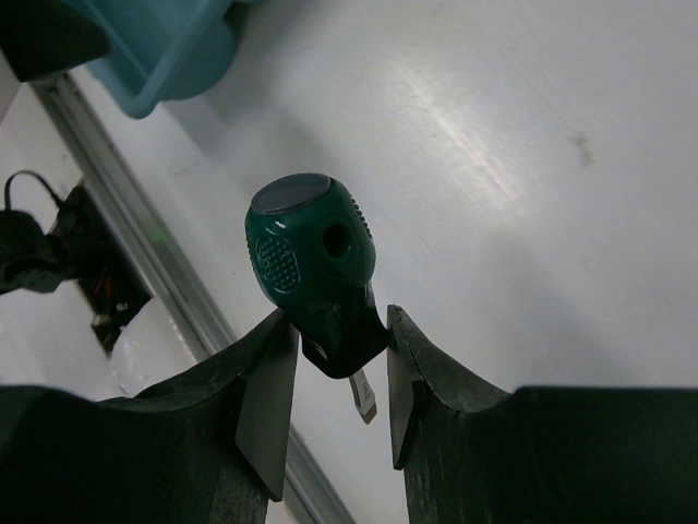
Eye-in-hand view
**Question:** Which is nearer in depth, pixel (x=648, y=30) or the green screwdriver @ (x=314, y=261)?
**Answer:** green screwdriver @ (x=314, y=261)

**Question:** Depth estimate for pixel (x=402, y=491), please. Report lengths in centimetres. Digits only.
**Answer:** 9.3

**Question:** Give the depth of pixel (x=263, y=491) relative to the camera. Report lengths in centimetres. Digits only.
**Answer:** 9.5

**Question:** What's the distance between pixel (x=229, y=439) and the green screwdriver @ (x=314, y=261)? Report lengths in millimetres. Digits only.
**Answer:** 51

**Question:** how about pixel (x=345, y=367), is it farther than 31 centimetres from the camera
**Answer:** No

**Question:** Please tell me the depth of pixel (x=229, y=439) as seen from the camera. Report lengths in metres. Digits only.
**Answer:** 0.071

